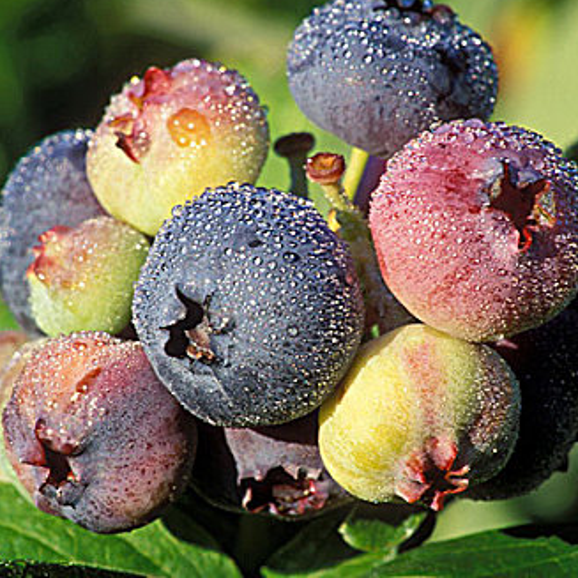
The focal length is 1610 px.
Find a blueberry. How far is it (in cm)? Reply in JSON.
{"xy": [248, 306], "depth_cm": 9.5}
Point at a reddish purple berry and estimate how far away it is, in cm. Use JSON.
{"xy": [481, 228], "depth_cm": 9.6}
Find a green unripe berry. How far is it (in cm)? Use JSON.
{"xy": [419, 418], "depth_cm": 9.8}
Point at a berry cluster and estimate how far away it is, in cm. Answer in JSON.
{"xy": [287, 294], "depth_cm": 9.6}
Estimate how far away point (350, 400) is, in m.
0.099
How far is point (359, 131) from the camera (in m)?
0.109
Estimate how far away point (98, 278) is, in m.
0.107
